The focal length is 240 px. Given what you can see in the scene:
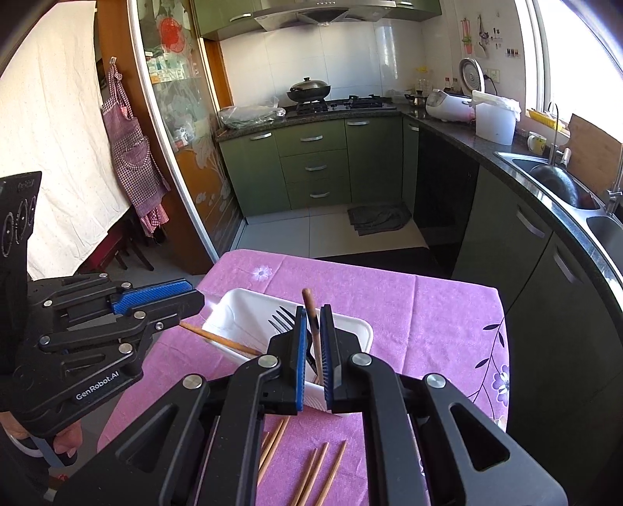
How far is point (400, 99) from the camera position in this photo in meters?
1.518

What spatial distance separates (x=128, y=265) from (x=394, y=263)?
7.746 feet

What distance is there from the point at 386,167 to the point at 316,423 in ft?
5.515

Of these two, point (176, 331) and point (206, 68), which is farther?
point (206, 68)

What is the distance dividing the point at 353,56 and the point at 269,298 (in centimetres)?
211.0

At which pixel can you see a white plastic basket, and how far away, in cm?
(233, 311), 22.8 cm

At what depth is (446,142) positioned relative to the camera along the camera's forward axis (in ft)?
2.819

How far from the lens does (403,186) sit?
1.659 m

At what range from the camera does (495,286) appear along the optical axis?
2.176ft

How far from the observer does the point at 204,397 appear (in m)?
0.062

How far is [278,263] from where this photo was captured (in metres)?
0.487

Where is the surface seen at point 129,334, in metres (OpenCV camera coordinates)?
(-0.091, 0.039, 0.091)

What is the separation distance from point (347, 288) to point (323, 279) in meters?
0.049

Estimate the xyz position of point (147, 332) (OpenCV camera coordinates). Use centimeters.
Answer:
(-8.7, 4.1, 10.3)

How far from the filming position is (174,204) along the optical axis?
1173 millimetres

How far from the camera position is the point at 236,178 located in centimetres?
166.6

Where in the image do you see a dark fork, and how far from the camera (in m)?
(282, 321), 0.213 m

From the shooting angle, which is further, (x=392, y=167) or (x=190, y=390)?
(x=392, y=167)

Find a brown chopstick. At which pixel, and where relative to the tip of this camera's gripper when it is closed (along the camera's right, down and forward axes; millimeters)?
[313, 322], offset (1, -4, -13)

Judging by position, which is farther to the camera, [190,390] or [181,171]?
[181,171]
